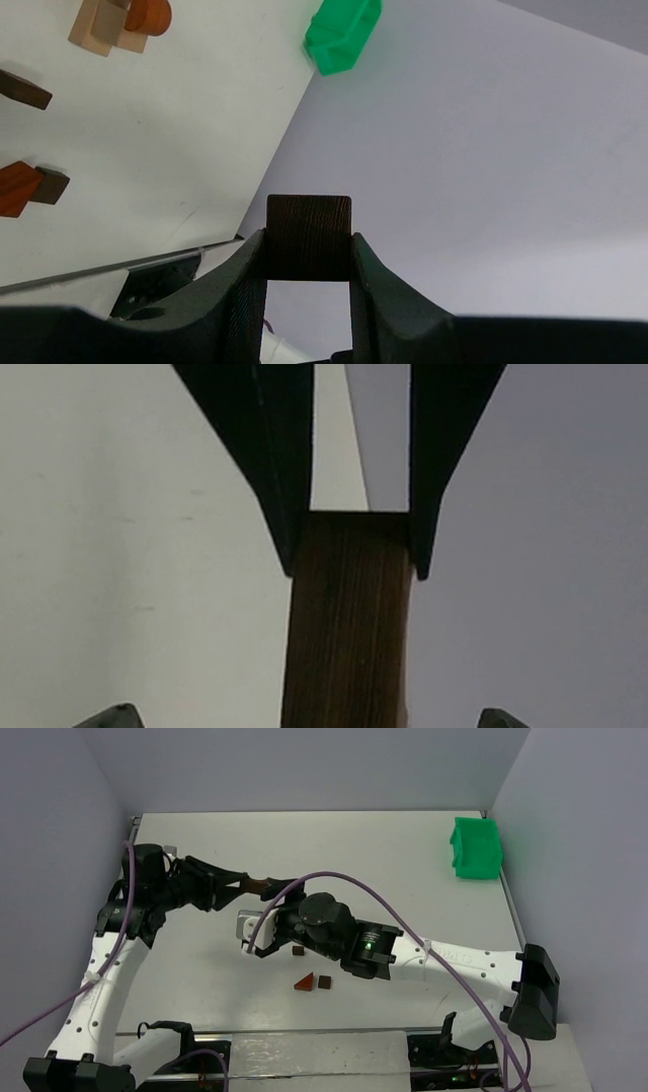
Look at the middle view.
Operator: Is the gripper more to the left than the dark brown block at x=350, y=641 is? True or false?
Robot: True
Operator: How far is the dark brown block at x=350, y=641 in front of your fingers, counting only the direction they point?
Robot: 3.1 cm
